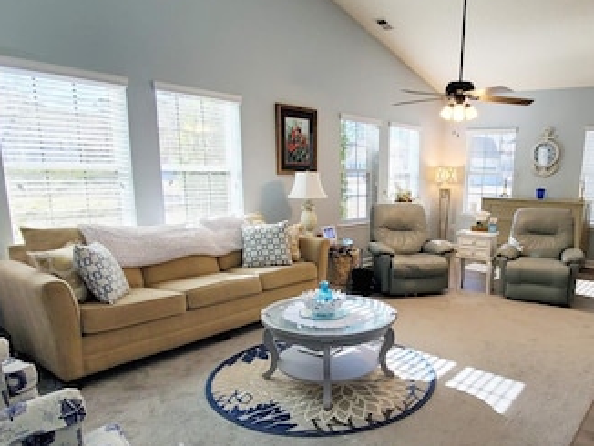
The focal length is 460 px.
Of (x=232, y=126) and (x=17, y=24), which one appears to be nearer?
(x=17, y=24)

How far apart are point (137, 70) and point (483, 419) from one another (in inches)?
147

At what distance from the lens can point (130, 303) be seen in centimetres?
339

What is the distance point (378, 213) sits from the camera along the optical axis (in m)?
5.47

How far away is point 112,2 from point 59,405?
3.30m

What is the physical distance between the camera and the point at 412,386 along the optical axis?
2.81 meters

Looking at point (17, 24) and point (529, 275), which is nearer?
point (17, 24)

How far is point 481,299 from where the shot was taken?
4694mm

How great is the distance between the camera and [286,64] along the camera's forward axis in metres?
5.18

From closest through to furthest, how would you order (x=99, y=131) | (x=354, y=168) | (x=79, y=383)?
(x=79, y=383), (x=99, y=131), (x=354, y=168)

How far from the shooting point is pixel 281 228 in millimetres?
4495

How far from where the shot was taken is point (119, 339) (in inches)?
131

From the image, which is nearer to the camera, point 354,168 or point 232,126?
point 232,126

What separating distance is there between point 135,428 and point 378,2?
4.74m

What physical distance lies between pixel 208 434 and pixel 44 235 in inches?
78.5

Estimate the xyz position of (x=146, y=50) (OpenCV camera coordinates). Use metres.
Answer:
(-1.13, -1.37, 4.25)

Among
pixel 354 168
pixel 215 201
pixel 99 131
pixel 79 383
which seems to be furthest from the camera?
pixel 354 168

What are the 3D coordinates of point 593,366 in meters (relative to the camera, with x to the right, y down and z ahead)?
(2.15, 1.04, 2.92)

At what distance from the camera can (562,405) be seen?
2459mm

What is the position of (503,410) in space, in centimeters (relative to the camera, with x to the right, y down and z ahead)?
(123, 111, 246)

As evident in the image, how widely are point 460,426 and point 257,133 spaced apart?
358 cm

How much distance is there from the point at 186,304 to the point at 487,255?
337 centimetres

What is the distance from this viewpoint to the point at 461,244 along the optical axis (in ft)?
17.7
